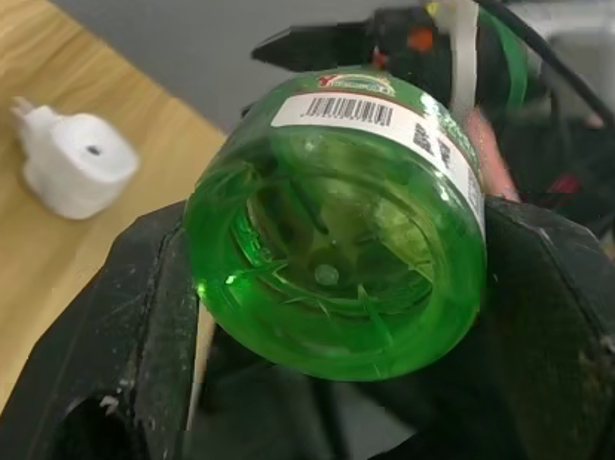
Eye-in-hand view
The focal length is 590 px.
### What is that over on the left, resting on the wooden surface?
A white plug adapter, likely a charger

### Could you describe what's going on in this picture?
Two dark gripper fingers are holding an object with its base turned towards the camera. A pale wooden surface with a small white item on it is on one side, and a blurry jumble of dark equipment and cables fills the background. The floor or backdrop behind it all looks grey.

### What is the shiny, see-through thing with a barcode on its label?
A green plastic bottle

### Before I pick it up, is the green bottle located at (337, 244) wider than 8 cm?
no

